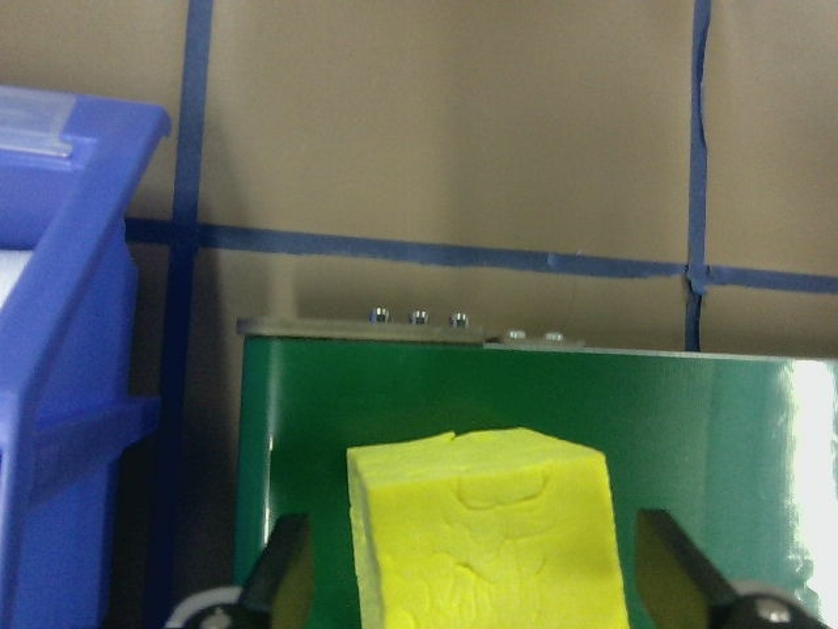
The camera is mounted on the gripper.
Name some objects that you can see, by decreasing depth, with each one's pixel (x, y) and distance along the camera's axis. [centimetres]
green metal box: [741, 451], 22.8 cm
blue plastic bin: [71, 167], 18.7 cm
yellow foam block: [513, 528], 14.7 cm

